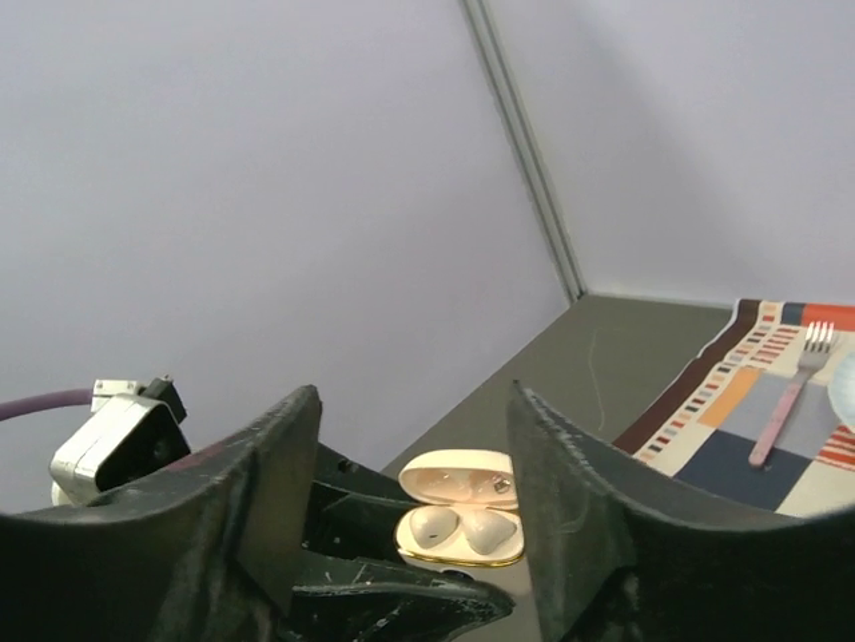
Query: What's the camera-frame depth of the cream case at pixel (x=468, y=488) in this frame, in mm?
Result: 199
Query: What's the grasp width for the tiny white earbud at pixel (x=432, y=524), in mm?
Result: 17
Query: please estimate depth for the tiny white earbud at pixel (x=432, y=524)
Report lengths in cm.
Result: 19.1
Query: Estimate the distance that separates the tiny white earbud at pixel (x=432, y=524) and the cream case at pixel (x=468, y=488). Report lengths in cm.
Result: 1.9
